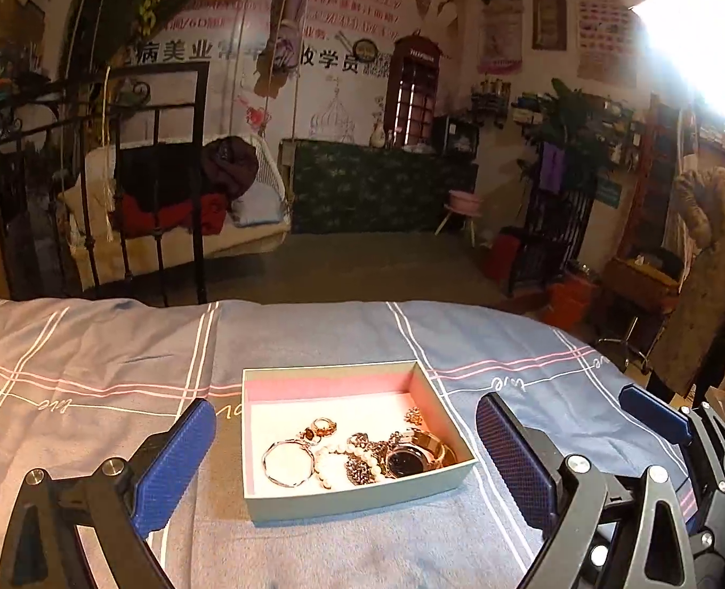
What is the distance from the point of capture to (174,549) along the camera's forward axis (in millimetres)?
173

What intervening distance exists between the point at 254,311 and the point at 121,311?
0.828 ft

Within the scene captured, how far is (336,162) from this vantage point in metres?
2.439

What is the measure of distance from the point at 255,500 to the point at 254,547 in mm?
50

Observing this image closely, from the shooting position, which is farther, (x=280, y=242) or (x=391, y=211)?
(x=391, y=211)

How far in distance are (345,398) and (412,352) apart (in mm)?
143

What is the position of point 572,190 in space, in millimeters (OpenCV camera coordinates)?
(1649, -826, 2092)

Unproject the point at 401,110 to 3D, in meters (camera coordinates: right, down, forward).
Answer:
(0.399, -1.819, 2.866)

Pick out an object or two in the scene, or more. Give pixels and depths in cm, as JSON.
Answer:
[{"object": "box", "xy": [356, 495], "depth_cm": 22.6}, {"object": "bed", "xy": [80, 373], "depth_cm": 32.0}]

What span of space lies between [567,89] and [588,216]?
1077mm

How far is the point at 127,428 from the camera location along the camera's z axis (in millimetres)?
274

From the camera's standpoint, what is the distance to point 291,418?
33.5 cm

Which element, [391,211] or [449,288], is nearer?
[449,288]

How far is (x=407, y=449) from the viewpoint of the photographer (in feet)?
0.911

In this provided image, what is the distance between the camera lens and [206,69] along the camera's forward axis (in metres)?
0.669

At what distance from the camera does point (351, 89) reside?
2590 mm

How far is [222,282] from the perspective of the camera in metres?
1.709

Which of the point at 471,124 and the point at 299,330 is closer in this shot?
the point at 299,330
